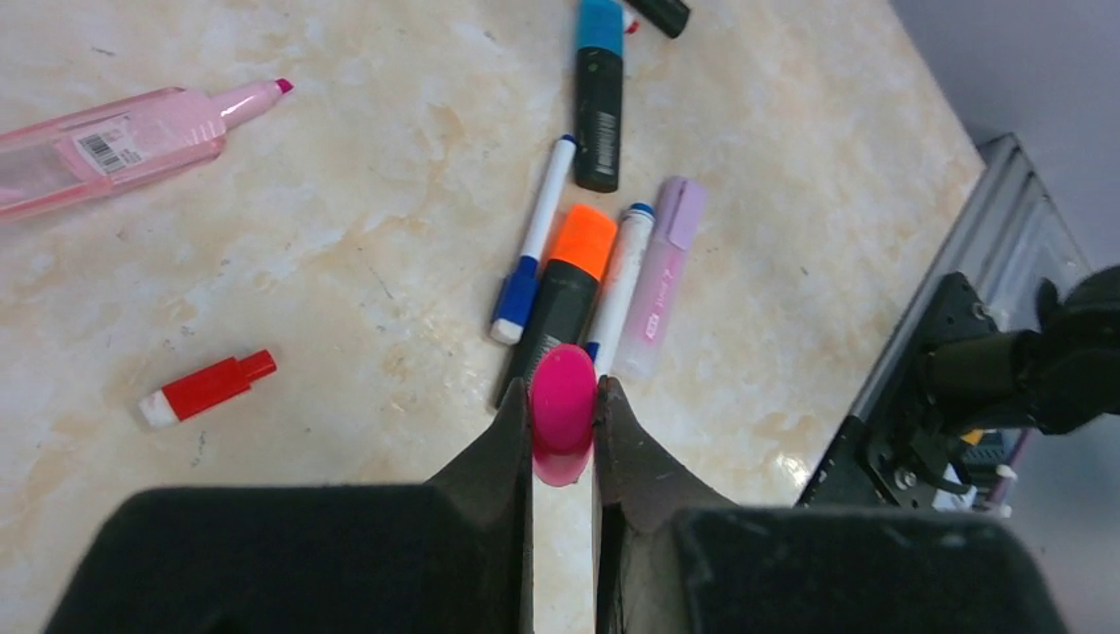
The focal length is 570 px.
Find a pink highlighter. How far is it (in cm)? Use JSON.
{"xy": [130, 141], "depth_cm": 19.0}
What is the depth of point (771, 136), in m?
0.38
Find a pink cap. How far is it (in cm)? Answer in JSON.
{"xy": [565, 386], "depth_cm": 12.7}
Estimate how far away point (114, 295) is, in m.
0.19
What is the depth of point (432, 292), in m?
0.25
